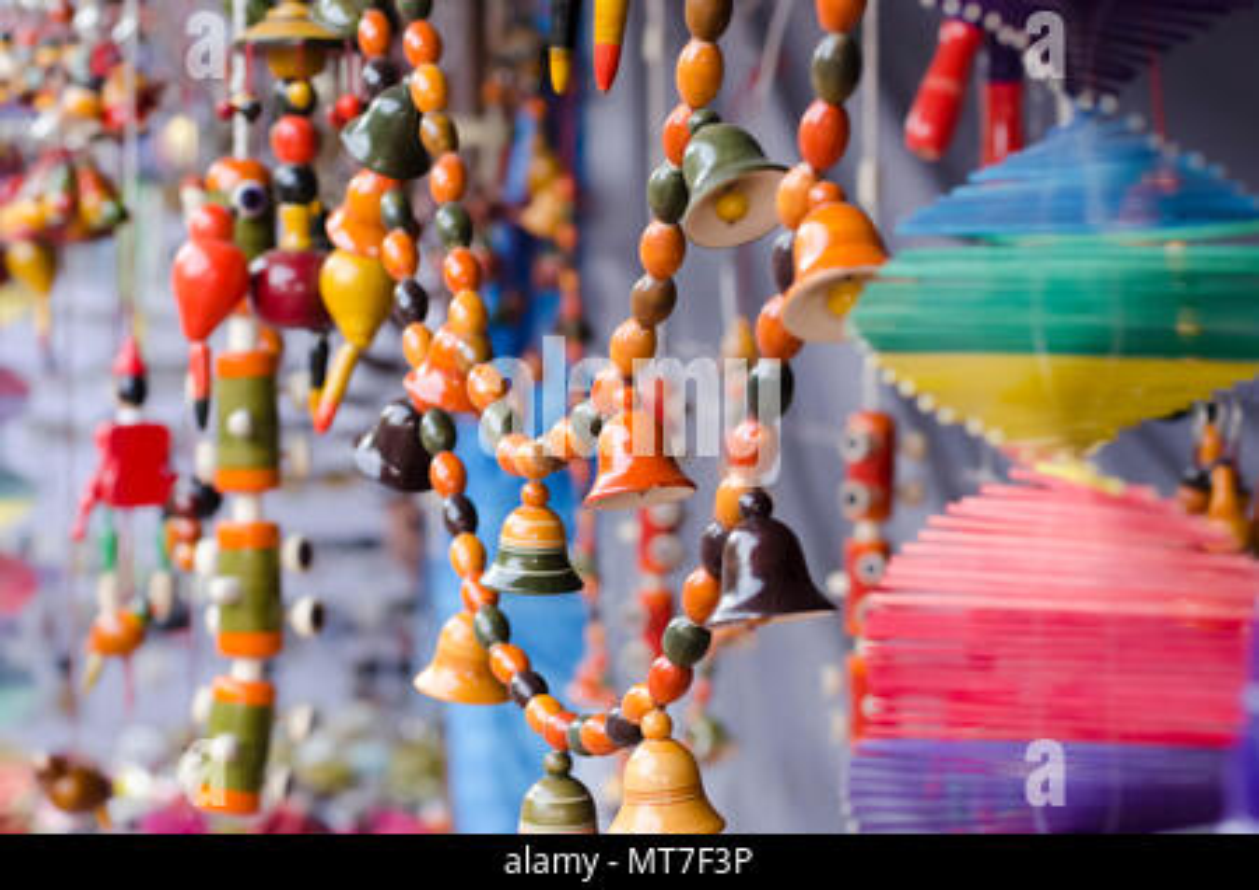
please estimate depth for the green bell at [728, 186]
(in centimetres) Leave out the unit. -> 68.3
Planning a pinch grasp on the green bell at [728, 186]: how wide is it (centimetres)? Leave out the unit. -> 3.9
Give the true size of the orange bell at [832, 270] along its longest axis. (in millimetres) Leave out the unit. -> 43
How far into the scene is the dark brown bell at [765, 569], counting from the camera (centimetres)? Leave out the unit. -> 67.5
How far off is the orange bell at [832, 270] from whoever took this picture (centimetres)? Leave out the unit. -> 63.4
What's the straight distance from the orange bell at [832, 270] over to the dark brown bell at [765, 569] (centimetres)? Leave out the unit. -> 10.3
